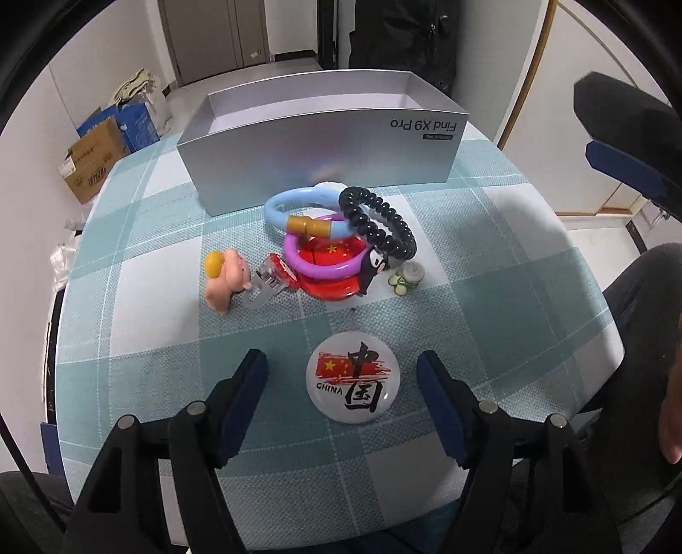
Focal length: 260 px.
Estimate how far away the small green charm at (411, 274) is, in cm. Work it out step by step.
Physical span ≈ 2.0 cm
Endpoints: (394, 290), (421, 265)
Span in pixels = √((421 - 394)² + (290 - 265)²) = 37 px
Depth = focal length · physical span / span in pixels = 260 · 2.0 / 37 = 14.1 cm
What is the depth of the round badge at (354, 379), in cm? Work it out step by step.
Physical span ≈ 4.3 cm
Endpoints: (312, 353), (392, 402)
Span in pixels = √((392 - 312)² + (402 - 353)²) = 94 px
Depth = focal length · physical span / span in pixels = 260 · 4.3 / 94 = 11.9 cm
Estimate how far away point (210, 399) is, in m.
0.077
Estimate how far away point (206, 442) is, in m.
0.061
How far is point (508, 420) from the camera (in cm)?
6.3
